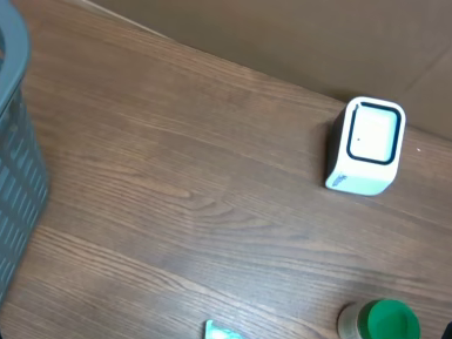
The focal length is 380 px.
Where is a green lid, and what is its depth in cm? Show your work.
Location: (388, 320)
Edges: (358, 327), (419, 327)
Size in the image = 419 - 358 = 61 px
Actual size ≈ 7.3 cm
Depth = focal length × actual size / size in the image = 380 × 7.3 / 61 = 45.5 cm
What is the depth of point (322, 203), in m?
0.588
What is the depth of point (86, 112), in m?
0.594
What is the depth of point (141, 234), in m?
0.543
